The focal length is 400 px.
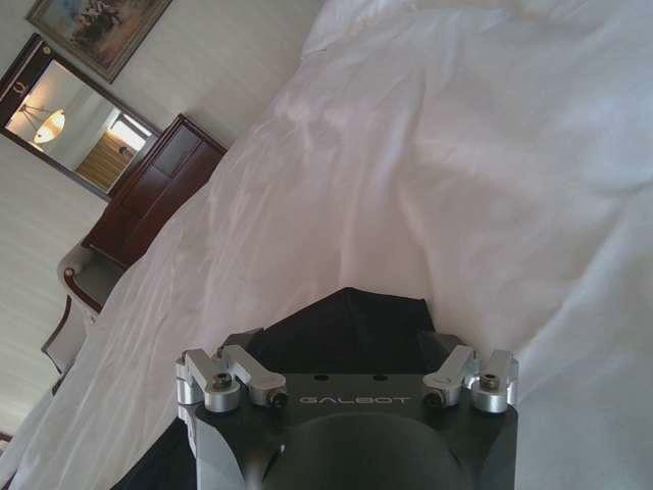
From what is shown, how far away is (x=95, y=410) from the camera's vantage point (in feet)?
1.956

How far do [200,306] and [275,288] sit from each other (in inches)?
7.09

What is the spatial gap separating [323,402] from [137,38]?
11.249 feet

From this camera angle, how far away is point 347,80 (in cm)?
61.0

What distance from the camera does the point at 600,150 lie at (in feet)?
0.588

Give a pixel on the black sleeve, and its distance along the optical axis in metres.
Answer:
(353,312), 0.244 metres

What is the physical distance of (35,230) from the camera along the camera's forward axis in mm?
3094

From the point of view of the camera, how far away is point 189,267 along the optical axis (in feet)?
2.313

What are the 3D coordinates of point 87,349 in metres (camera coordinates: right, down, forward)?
(-0.601, 0.260, 1.015)

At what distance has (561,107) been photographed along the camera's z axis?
20.8cm

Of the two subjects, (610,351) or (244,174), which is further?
(244,174)

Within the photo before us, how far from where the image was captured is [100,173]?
3.055 metres

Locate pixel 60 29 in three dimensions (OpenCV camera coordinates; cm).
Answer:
(-180.2, -151.1, 273.4)

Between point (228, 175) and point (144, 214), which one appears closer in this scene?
point (228, 175)

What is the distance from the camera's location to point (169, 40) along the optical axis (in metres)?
2.925

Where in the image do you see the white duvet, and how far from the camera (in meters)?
[438,173], 0.284 meters

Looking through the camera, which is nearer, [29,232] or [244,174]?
[244,174]

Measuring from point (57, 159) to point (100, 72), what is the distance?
2.348 ft

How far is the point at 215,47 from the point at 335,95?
2853 millimetres
